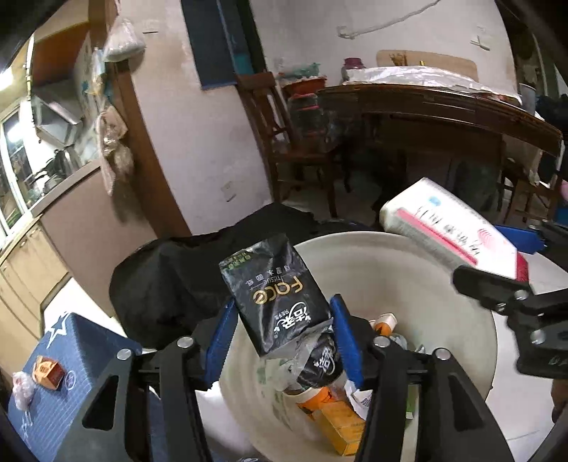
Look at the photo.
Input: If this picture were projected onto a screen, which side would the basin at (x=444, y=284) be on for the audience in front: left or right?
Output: Right.
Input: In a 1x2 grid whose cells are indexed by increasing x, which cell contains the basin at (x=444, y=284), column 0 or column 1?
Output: Column 1.
